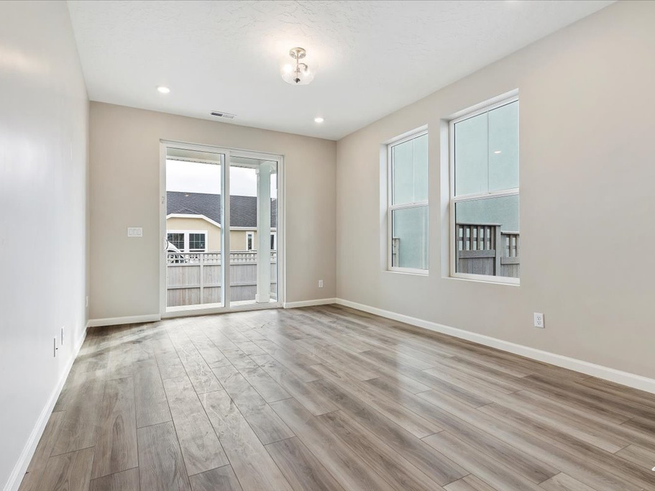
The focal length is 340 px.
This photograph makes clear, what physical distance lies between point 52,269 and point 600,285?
3.80 m

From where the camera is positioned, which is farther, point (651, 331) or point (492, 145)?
point (492, 145)

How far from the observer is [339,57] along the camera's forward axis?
10.5 ft

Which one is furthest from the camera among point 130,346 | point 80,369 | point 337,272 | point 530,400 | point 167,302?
point 337,272

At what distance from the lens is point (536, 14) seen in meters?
2.64

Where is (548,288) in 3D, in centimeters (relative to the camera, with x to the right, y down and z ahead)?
(185, 36, 290)

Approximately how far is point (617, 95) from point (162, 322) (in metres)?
5.07

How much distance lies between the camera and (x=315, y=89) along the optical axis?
3.86m

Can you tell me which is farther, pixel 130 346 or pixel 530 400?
pixel 130 346

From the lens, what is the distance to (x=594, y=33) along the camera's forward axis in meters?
2.63

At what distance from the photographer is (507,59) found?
127 inches

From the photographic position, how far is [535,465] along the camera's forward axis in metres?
1.54

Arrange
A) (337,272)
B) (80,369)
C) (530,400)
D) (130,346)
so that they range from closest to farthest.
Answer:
(530,400)
(80,369)
(130,346)
(337,272)

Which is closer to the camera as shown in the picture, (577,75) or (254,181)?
(577,75)

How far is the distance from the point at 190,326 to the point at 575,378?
3841 mm

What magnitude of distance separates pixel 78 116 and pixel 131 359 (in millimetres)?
2333

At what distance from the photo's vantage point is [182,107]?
4323 mm

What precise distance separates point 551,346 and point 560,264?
691mm

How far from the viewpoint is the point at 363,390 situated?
2306mm

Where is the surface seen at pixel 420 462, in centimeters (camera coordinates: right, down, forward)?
(42, 98, 155)

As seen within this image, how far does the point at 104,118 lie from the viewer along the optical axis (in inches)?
162

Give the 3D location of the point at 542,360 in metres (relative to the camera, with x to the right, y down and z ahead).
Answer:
(1.81, 0.97, 2.92)

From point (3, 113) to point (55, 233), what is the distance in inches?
43.8
